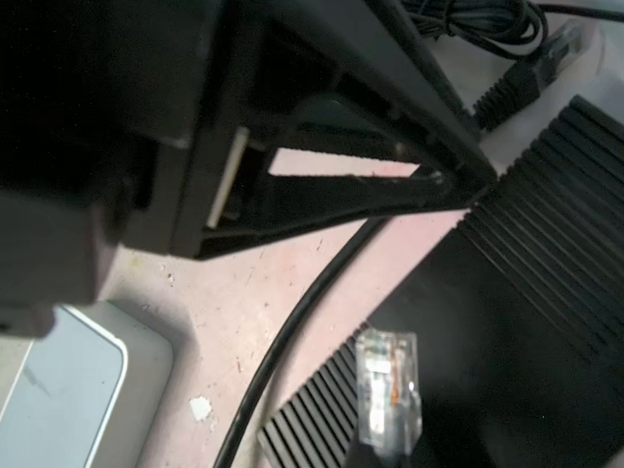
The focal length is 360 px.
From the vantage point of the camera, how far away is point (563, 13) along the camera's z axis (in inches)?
4.85

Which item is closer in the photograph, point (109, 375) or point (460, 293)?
point (460, 293)

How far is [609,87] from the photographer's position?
0.111 m

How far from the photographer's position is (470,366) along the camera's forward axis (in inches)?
3.75

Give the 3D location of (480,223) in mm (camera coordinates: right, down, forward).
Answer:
(51, -3, 102)

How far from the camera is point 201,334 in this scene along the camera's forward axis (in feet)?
0.608

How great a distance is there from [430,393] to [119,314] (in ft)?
0.555

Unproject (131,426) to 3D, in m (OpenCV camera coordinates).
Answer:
(-0.076, 0.078, 0.181)

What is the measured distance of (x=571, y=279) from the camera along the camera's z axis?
8.6cm

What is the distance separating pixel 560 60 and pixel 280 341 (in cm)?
15.1

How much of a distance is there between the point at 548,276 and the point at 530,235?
0.012m

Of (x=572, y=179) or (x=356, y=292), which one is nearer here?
(x=572, y=179)

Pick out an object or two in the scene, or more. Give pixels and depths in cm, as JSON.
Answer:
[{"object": "plug", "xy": [387, 389], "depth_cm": 8.0}, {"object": "black switch", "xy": [586, 276], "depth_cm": 8.5}]

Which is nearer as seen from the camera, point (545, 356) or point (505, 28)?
point (545, 356)

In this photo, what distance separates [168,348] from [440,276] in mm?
141

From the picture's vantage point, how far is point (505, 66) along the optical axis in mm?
132

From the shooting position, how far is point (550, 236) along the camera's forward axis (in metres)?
0.091

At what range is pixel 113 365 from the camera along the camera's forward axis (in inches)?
6.99
